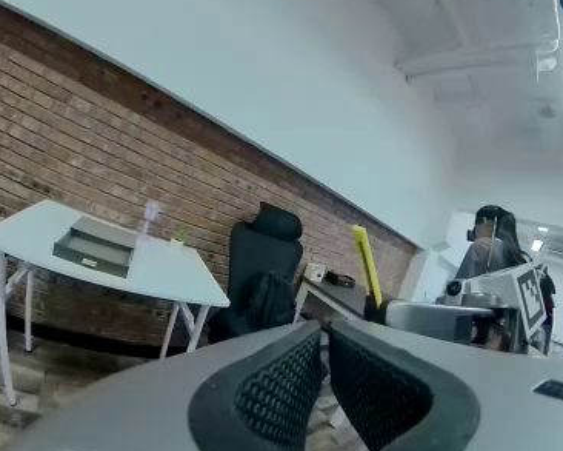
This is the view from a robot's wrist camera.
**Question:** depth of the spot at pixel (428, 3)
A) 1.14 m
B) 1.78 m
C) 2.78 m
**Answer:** A

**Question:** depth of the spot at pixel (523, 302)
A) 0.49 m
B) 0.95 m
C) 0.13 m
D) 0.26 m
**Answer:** C

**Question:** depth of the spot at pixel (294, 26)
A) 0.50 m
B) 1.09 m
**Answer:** B

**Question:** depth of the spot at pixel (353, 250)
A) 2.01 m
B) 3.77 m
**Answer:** A

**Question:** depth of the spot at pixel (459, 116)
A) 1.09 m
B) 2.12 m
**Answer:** B

